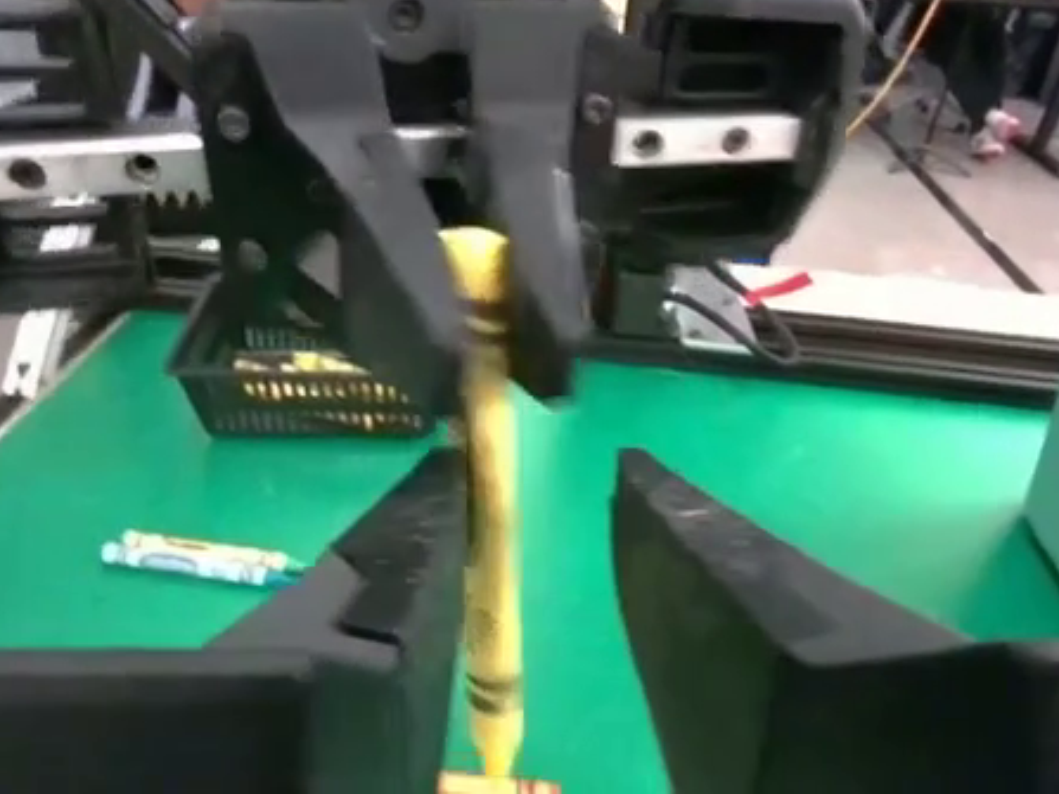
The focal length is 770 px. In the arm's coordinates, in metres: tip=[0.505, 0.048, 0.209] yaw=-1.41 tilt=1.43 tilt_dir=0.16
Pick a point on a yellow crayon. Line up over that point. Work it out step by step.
Yellow crayon: at (475, 273)
Spot straight below the gripper: (553, 493)
Gap right in the picture ≈ -0.013 m
Gap up in the picture ≈ 0.007 m
Picture right, in the arm's axes = (cos(yaw), sin(yaw)) = (cos(-1.41), sin(-1.41)) = (0.160, -0.987)
Picture up, in the arm's axes = (-sin(yaw), cos(yaw)) = (0.987, 0.160)
Move = gap right * picture right + gap up * picture up = -0.013 * (0.160, -0.987) + 0.007 * (0.987, 0.160) = (0.005, 0.014) m
Target = tip + move = (0.505, 0.048) + (0.005, 0.014) = (0.510, 0.062) m
Distance to move = sqrt(0.005^2 + 0.014^2) = 0.015 m
Already lined up (within 0.02 m)? 0.015 < 0.02, so yes
